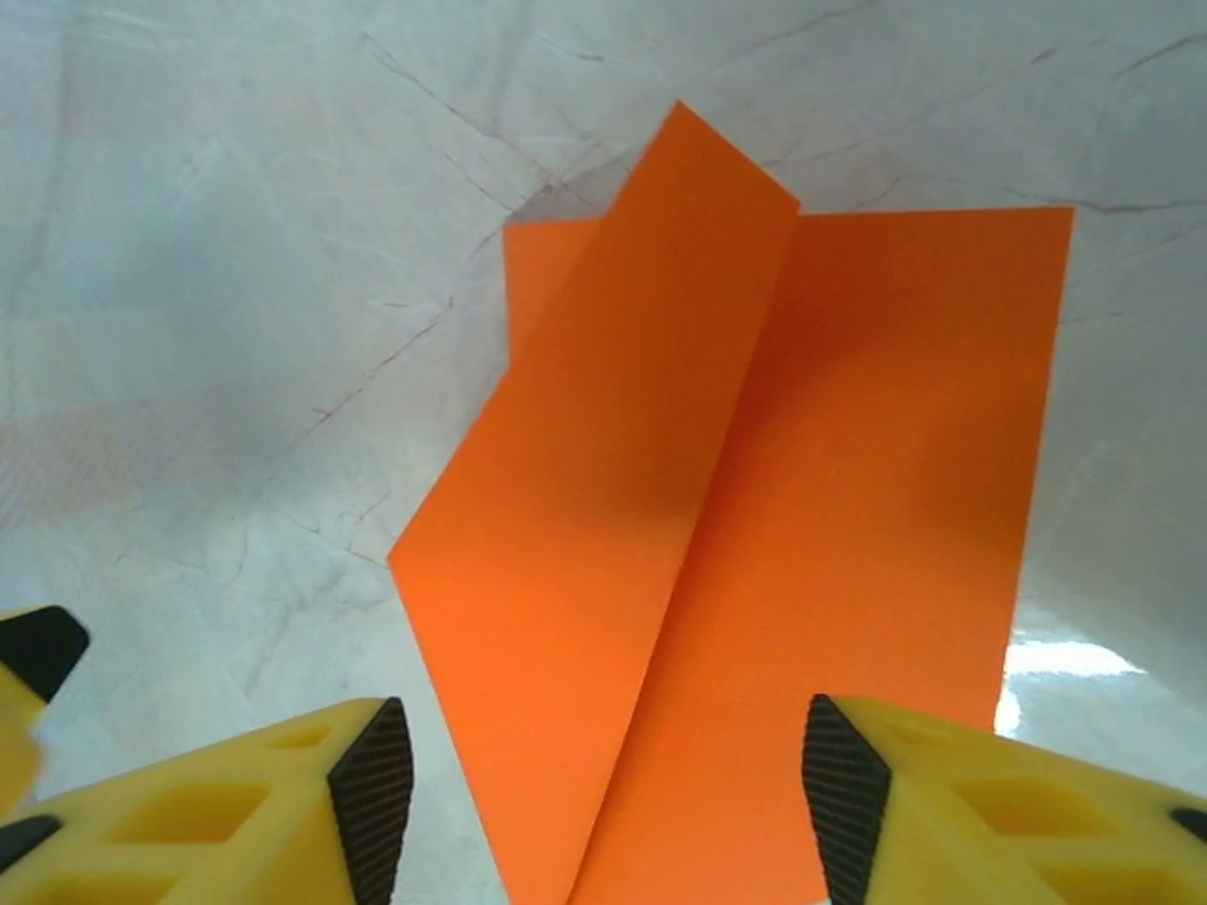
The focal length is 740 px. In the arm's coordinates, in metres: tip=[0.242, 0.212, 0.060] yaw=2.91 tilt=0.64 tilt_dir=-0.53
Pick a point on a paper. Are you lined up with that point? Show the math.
Paper: at (849, 566)
Going straight down, the gripper lands at: (766, 589)
Offset right in the picture ≈ 0.014 m
Offset up in the picture ≈ 0.007 m
Picture right, in the arm's axes = (cos(yaw), sin(yaw)) = (cos(2.91), sin(2.91)) = (-0.973, 0.230)
Picture up, in the arm's axes = (-sin(yaw), cos(yaw)) = (-0.230, -0.973)
Move = offset right × picture right + offset up × picture up = 0.014 × (-0.973, 0.230) + 0.007 × (-0.230, -0.973) = (-0.015, -0.004) m
Target = tip + move = (0.242, 0.212) + (-0.015, -0.004) = (0.227, 0.208) m
Length of the move = √((-0.015)² + (-0.004)²) = 0.016 m
Lined up (within 0.02 m)? 0.016 < 0.02, so yes
